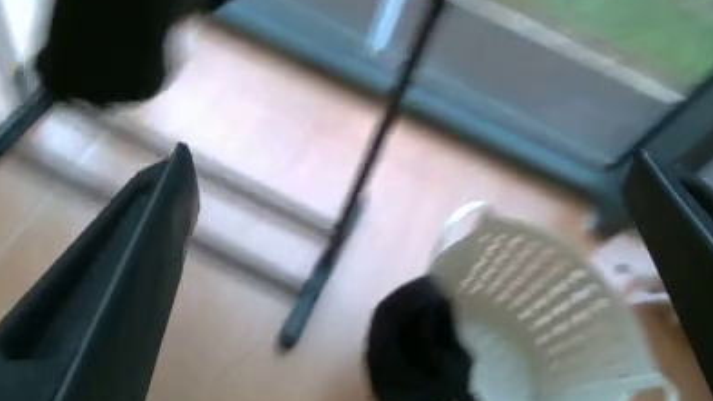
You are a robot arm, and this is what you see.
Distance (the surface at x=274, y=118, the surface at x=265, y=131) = 4 cm
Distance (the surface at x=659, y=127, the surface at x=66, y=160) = 138 cm
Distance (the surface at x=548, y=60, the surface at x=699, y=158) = 41 cm
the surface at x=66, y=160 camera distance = 125 cm
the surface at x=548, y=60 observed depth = 145 cm
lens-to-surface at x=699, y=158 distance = 128 cm
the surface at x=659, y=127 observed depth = 145 cm
